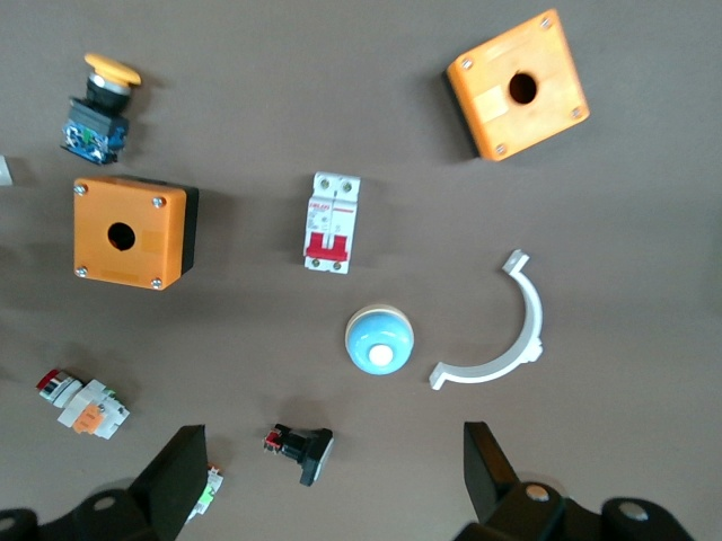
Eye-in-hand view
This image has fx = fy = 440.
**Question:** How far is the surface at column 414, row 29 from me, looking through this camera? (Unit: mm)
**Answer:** 347 mm

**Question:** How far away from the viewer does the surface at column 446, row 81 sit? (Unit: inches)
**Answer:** 14 in

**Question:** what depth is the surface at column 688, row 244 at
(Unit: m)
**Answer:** 0.40 m

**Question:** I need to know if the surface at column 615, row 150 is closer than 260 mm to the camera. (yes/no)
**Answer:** No

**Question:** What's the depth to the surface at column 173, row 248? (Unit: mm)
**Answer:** 344 mm

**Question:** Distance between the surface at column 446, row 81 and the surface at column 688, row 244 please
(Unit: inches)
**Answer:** 11 in

